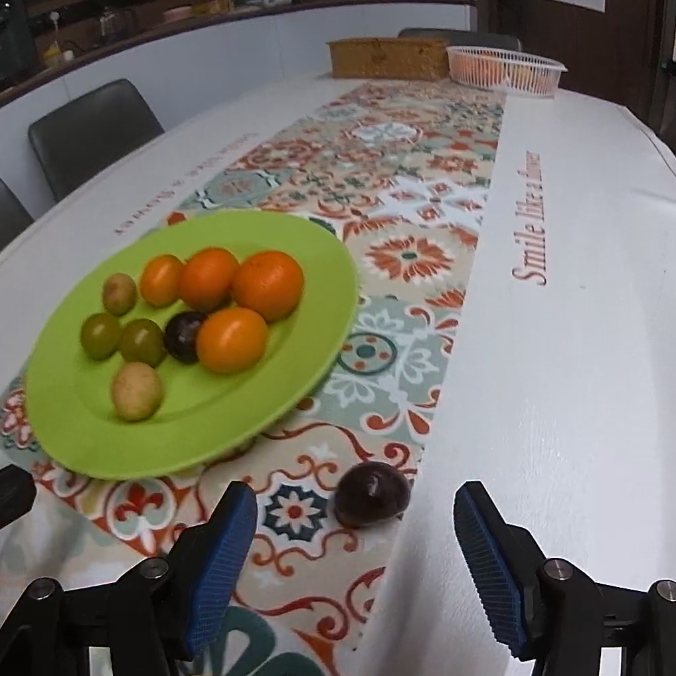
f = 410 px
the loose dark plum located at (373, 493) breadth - 3.1cm
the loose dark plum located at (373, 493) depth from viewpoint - 14.3cm
